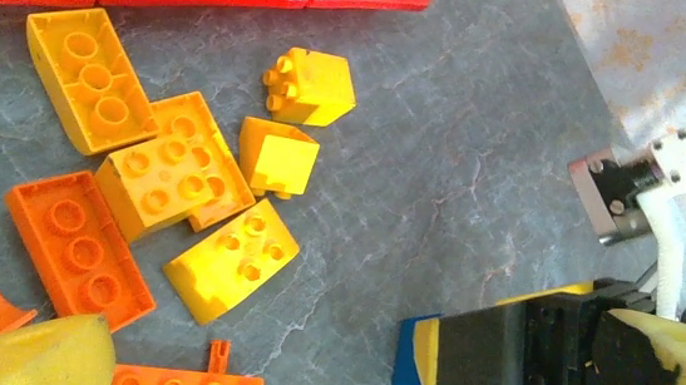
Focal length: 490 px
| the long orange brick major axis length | 6.4 cm |
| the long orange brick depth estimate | 19.2 cm |
